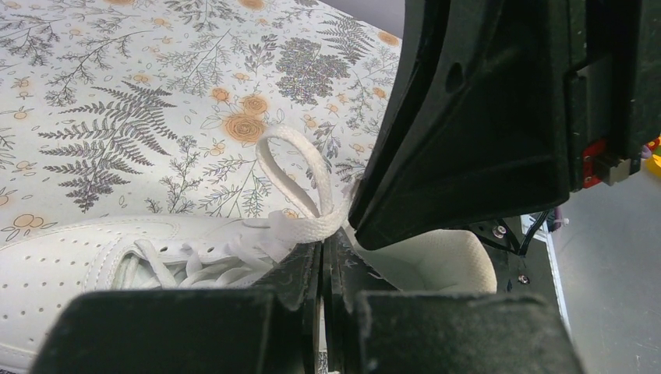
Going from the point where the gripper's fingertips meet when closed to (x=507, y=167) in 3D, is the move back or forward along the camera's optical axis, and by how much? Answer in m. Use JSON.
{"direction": "back", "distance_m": 0.037}

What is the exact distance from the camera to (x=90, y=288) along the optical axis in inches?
6.44

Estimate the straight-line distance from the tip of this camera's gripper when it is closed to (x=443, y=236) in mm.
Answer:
89

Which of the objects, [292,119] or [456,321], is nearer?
[456,321]

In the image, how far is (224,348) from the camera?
2.9cm

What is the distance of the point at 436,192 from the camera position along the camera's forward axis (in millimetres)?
126

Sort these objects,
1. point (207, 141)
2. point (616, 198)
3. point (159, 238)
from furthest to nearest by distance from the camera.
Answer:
point (616, 198) > point (207, 141) > point (159, 238)

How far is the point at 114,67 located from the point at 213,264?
299mm

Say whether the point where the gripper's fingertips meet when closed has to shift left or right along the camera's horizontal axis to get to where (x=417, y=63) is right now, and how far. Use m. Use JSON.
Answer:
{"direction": "right", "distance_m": 0.033}

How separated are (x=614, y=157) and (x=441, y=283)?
0.417ft

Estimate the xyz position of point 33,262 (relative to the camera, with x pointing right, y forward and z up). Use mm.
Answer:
(-153, 170, -37)

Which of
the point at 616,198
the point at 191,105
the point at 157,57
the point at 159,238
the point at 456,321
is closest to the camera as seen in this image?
the point at 456,321

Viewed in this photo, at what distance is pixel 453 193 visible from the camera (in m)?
0.128

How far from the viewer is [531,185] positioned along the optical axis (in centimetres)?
12.2

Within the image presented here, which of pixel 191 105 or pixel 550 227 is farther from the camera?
pixel 550 227

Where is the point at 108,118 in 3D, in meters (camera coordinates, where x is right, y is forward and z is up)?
(-0.209, 0.310, 0.067)

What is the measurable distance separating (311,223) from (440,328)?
0.097m

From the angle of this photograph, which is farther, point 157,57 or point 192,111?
point 157,57

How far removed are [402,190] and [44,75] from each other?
14.74 inches

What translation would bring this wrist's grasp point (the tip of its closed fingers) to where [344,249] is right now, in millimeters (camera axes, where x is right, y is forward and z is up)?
(6, -41, 0)

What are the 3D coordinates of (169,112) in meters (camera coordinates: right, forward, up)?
(-0.165, 0.338, 0.079)

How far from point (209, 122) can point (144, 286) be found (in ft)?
0.703

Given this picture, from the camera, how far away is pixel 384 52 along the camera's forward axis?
558 millimetres

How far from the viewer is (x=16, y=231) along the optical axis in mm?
231

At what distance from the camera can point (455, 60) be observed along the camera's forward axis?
9.5 centimetres

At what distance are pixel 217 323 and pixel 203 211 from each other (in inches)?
10.72

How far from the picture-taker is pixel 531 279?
1.145 ft
